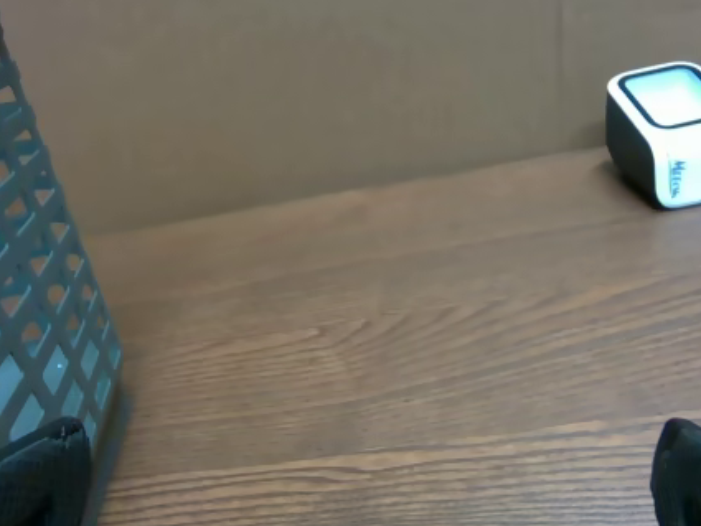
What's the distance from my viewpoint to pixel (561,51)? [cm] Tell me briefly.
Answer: 53.6 centimetres, roughly.
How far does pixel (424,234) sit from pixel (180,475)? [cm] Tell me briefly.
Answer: Roughly 29.1 centimetres.
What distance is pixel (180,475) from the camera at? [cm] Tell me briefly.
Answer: About 31.7 centimetres from the camera.
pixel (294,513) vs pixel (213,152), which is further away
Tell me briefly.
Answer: pixel (213,152)
